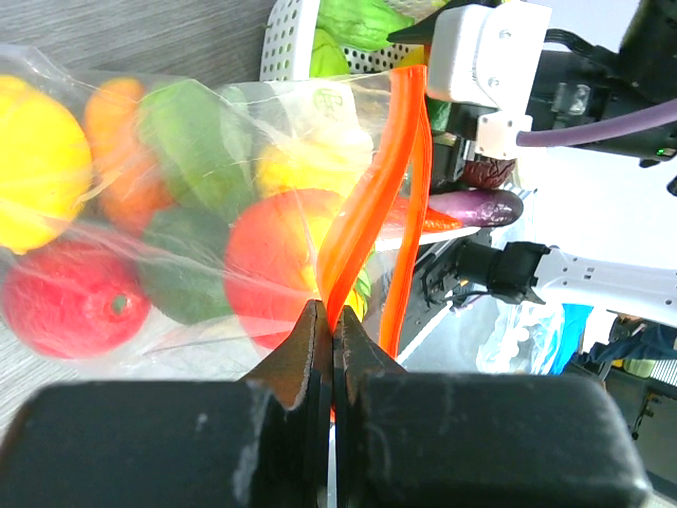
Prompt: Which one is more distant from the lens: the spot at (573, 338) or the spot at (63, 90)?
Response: The spot at (573, 338).

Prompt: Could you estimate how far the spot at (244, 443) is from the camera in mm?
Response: 32 millimetres.

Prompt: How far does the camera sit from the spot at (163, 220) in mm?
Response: 258 millimetres.

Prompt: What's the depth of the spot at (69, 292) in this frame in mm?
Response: 244 millimetres.

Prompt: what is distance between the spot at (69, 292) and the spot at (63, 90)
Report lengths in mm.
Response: 122 millimetres.

